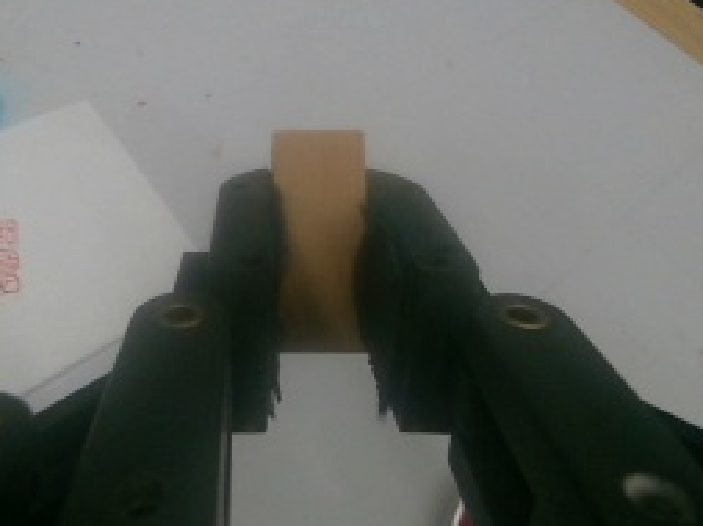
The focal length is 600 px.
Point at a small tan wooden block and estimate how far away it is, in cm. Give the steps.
Pixel: (319, 156)
Edges: (318, 131), (318, 350)
Apparent size = 350 - 131 = 219 px
Actual size ~ 3.6 cm
Distance = focal length * actual size / apparent size = 600 * 3.6 / 219 = 9.9 cm
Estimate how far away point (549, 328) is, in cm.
6.9
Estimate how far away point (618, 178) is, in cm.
30.5
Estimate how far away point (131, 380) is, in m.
0.06
